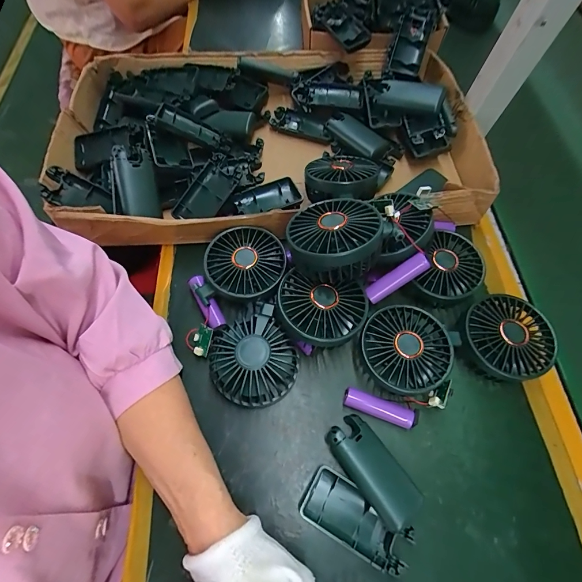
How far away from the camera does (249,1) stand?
2.285ft

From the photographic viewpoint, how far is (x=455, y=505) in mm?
304

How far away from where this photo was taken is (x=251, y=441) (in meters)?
0.320

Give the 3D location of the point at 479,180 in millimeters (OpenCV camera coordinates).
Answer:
(240, -142, 426)

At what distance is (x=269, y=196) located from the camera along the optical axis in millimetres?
422

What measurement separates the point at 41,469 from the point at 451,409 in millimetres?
345

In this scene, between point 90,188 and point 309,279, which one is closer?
point 309,279

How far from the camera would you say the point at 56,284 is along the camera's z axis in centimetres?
23.5

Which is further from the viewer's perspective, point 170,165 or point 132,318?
point 170,165

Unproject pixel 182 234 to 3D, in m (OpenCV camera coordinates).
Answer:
(-0.126, -0.065, 0.388)

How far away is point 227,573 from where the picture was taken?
0.709 feet

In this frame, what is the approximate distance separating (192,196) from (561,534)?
19.32 inches

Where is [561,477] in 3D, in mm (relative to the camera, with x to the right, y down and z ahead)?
(253, 175, 312)

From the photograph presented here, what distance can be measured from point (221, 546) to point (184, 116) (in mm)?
461

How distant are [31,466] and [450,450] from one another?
0.339m

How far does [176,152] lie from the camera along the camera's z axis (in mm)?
415

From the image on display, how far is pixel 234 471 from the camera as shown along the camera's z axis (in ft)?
1.011

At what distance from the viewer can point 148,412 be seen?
273 millimetres

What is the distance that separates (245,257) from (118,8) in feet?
1.929

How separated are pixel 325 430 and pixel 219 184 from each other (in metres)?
0.303

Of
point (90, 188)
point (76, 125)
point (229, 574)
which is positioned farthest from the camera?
point (76, 125)

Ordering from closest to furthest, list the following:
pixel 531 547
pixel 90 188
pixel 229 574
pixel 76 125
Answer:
pixel 229 574, pixel 531 547, pixel 90 188, pixel 76 125

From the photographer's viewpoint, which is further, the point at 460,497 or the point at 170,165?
the point at 170,165
